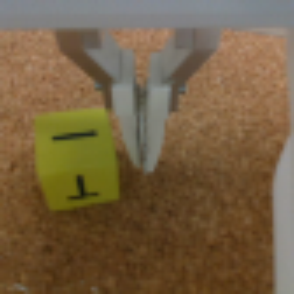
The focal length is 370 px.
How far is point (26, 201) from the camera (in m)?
0.18
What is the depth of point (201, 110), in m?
0.22
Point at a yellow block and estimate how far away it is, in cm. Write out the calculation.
Position in the image: (78, 155)
Opposite edges: (36, 159), (117, 159)
Size in the image = 117 - 36 = 81 px
Real size: about 3.4 cm
Depth = focal length * real size / size in the image = 370 * 3.4 / 81 = 15.5 cm
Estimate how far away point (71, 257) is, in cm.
16.4
